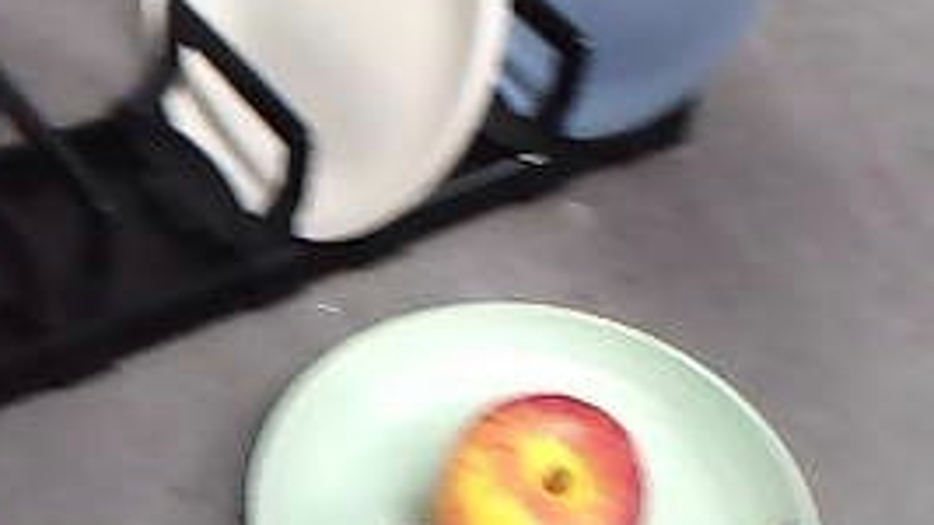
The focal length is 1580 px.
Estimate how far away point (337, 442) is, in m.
0.576
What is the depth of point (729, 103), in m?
0.783
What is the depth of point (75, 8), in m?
0.745
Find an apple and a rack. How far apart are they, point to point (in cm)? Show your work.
Apple: pixel (536, 516), depth: about 50.3 cm
Rack: pixel (85, 236), depth: about 56.3 cm
Offset across the image: about 18.5 cm
Depth offset = 56.3 - 50.3 = 6.0 cm
Straight-line distance = sqrt(offset across the image^2 + depth offset^2) = sqrt(18.5^2 + 6.0^2) = 19.4 cm
